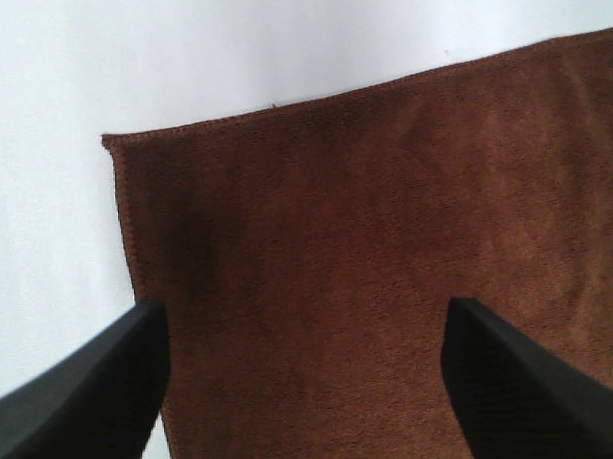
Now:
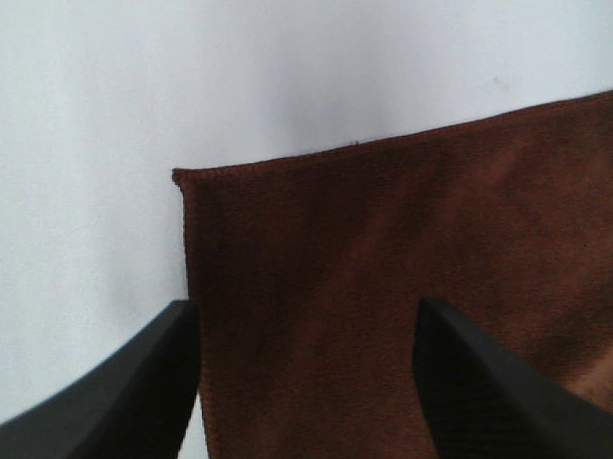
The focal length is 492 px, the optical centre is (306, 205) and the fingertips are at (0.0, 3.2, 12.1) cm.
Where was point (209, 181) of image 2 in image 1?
[137, 144]
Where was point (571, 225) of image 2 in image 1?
[467, 173]
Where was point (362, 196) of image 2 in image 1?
[279, 154]
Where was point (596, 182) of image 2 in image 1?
[489, 134]
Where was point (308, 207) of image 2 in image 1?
[230, 164]
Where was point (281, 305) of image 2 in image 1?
[212, 253]
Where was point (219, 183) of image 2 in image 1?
[146, 146]
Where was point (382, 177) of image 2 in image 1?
[296, 136]
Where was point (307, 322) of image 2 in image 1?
[237, 266]
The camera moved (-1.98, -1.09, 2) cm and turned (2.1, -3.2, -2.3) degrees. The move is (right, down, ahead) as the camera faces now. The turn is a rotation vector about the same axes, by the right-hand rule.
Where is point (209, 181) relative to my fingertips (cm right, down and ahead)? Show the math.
Match in image 1: (137, 144)
Lens distortion: small
Without the rotation = (137, 144) rotated by (-2.1, 3.2, 2.3) degrees = (170, 157)
Parallax in x = 170 − 209 = -39 px
Pixels from centre = 170 − 306 = -136 px
Depth = (focal length × move right − pixels from centre × move ahead) / parallax = (492 × (-1.98) − (-136) × 2) / (-39) = (-974.16 − (-272)) / (-39) = -702.16 / (-39) = 18.0 cm
Right of the camera = (x − centre x) × depth / focal length = (209 − 306) × 18.0 / 492 = -3.5 cm
Down from the camera = (y − centre y) × depth / focal length = (181 − 205) × 18.0 / 492 = -0.9 cm
Offset = (right, down, depth) − fingertips = (-3.5, -0.9, 18.0) − (0.0, 3.2, 12.1) = (-3.5, -4.1, 5.9) cm
Between the fingers? no
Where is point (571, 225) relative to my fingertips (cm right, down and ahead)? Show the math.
Match in image 1: (467, 173)
Lens distortion: small
Without the rotation = (467, 173) rotated by (-2.1, 3.2, 2.3) degrees = (499, 198)
Parallax in x = 499 − 571 = -72 px
Pixels from centre = 499 − 306 = 193 px
Depth = (focal length × move right − pixels from centre × move ahead) / parallax = (492 × (-1.98) − 193 × 2) / (-72) = (-974.16 − 386) / (-72) = -1360.16 / (-72) = 18.9 cm
Right of the camera = (x − centre x) × depth / focal length = (571 − 306) × 18.9 / 492 = 10.2 cm
Down from the camera = (y − centre y) × depth / focal length = (225 − 205) × 18.9 / 492 = 0.8 cm
Offset = (right, down, depth) − fingertips = (10.2, 0.8, 18.9) − (0.0, 3.2, 12.1) = (10.2, -2.4, 6.8) cm
Between the fingers? no
